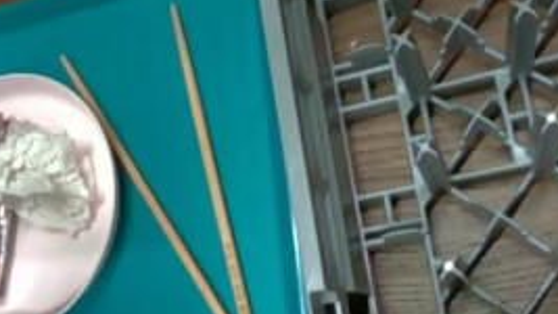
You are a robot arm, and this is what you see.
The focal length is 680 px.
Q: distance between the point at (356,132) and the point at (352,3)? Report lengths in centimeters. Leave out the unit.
7.9
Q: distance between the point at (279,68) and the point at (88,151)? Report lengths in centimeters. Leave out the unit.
18.5
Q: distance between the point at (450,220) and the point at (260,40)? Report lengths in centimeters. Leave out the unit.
16.5
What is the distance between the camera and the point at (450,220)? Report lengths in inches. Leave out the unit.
14.9
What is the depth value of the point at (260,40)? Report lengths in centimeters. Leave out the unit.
44.4
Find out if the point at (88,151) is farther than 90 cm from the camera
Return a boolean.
False
